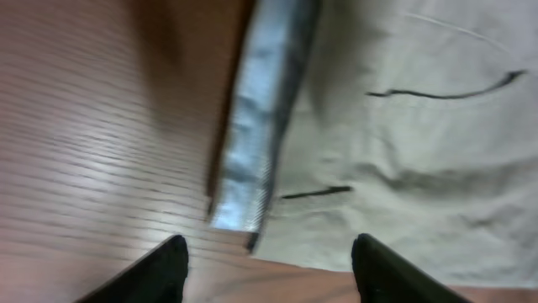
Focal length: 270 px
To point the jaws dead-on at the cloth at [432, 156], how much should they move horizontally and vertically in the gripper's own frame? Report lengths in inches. right by 5.6 inches and down by 1.5 inches
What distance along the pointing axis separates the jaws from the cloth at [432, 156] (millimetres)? 143 millimetres
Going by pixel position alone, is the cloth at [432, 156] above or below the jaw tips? above
